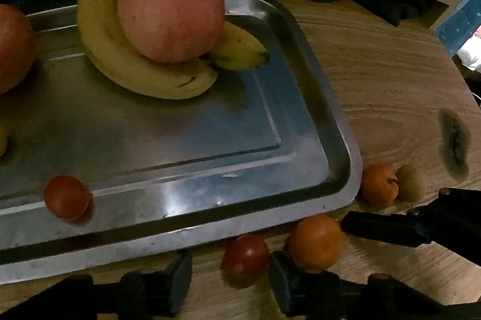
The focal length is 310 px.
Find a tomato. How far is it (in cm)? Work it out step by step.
Location: (245, 256)
Opposite edges: (222, 270), (267, 247)
Size in pixels = sqrt((267 - 222)^2 + (270 - 247)^2) = 51 px
Physical size: about 2.8 cm
Distance = focal length * physical size / size in pixels = 310 * 2.8 / 51 = 17.0 cm
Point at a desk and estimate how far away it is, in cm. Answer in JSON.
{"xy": [393, 96], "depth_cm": 25.5}
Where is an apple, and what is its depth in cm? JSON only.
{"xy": [171, 8], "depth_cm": 13.6}
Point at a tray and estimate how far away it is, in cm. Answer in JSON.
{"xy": [310, 130], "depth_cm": 21.8}
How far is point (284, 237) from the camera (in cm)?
18.7
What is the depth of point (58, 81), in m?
0.18
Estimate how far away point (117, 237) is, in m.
0.16
